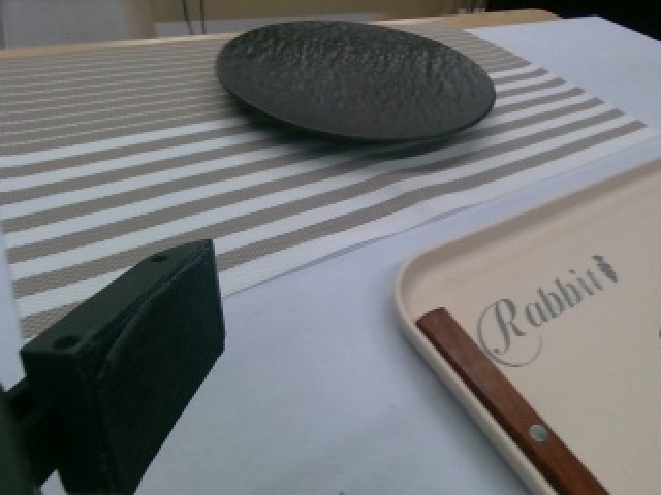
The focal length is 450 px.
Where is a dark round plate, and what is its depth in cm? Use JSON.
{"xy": [350, 79], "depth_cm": 35.7}
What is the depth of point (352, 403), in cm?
16.9
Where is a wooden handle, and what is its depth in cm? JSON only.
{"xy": [556, 463], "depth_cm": 14.9}
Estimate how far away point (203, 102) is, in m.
0.317
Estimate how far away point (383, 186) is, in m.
0.271
